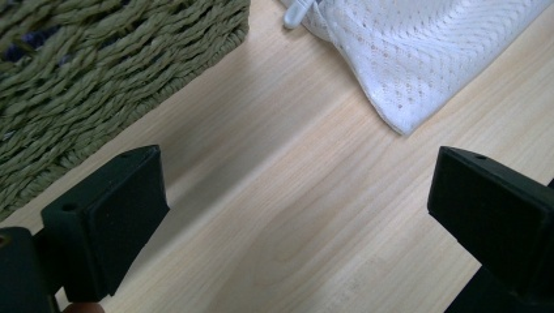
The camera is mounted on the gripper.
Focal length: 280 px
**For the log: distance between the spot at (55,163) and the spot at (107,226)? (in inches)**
Around 3.4 inches.

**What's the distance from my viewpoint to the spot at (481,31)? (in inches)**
Around 7.0 inches.

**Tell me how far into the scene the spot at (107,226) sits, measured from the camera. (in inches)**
Around 2.5 inches.

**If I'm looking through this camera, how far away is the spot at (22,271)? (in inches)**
Around 2.0 inches.

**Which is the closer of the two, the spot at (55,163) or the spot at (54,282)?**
The spot at (54,282).

